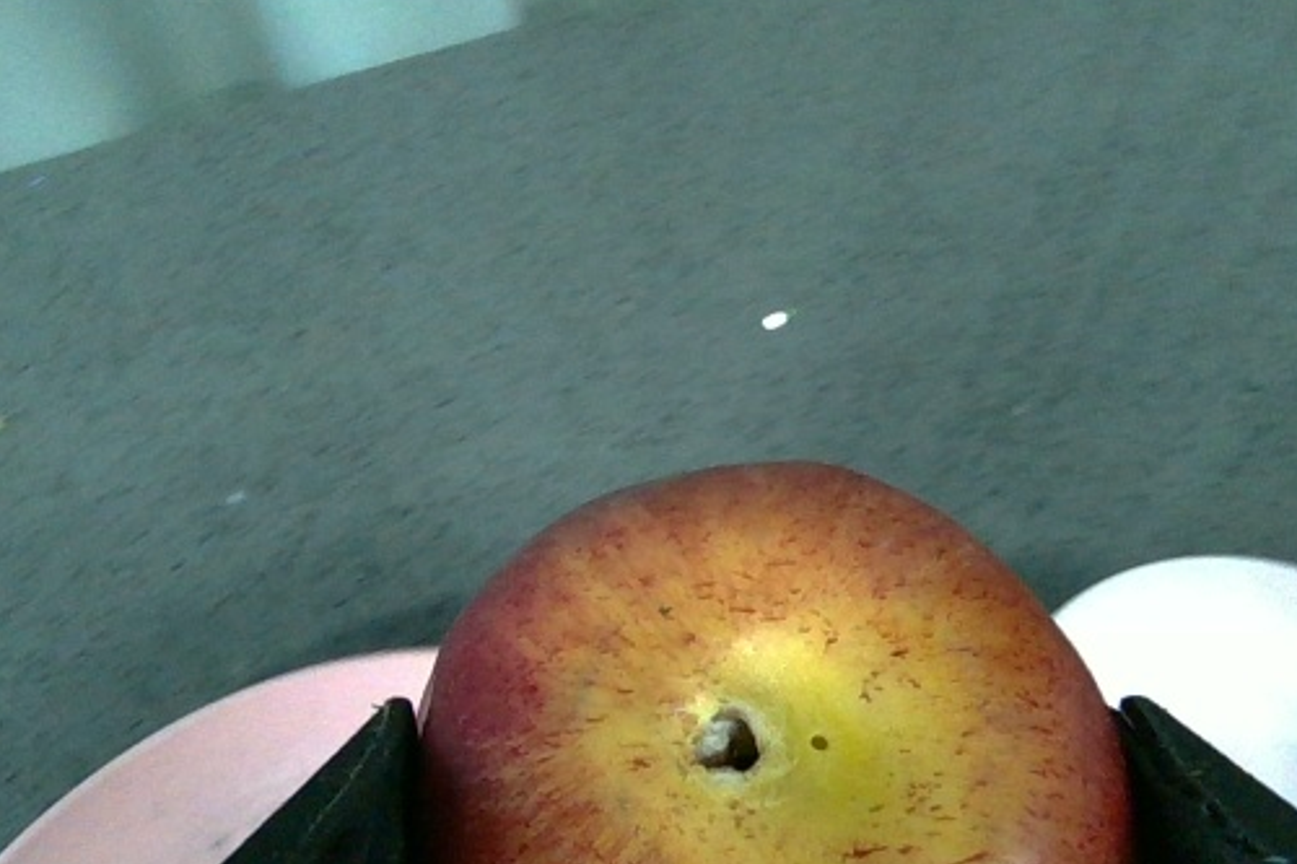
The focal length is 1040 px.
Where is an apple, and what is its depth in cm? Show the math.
Position in the image: (774, 797)
Edge pixels: (418, 795), (1127, 795)
Span in pixels = 1127 - 418 = 709 px
Actual span ~ 6.0 cm
Depth = focal length * actual span / span in pixels = 1040 * 6.0 / 709 = 8.8 cm
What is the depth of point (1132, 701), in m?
0.095
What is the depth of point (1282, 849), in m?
0.076
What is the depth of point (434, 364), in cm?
33.4
